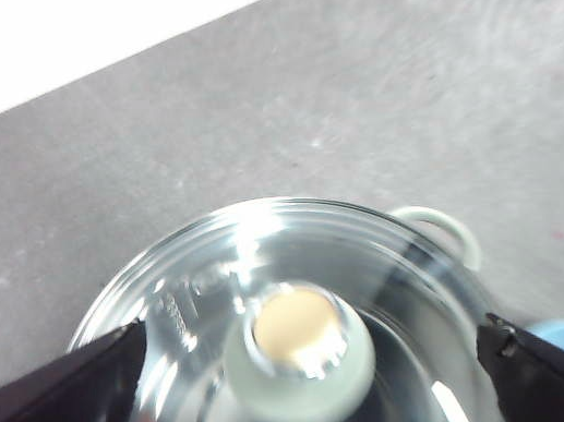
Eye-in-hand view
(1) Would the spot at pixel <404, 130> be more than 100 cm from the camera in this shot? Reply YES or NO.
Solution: NO
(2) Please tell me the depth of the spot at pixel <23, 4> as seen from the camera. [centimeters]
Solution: 55.3
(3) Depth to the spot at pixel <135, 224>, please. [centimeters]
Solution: 49.7
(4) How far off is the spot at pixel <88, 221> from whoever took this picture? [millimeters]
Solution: 502
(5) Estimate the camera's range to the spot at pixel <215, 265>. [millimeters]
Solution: 316
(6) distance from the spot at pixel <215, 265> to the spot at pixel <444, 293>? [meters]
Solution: 0.144
